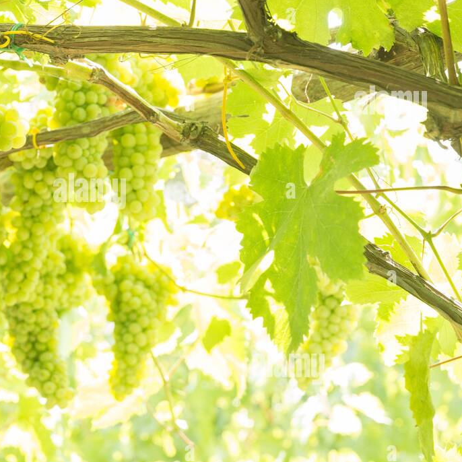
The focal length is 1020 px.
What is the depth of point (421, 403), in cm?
95.8
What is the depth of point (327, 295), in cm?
122.8
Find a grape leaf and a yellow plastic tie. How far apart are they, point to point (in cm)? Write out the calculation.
Grape leaf: at (302, 227), depth ≈ 89.2 cm
Yellow plastic tie: at (224, 122), depth ≈ 103.9 cm
Offset in the image plane ≈ 11.7 cm
Depth offset = 103.9 - 89.2 = 14.7 cm
Distance = √(offset in the image plane² + depth offset²) = √(11.7² + 14.7²) = 18.8 cm
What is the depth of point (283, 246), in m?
0.90
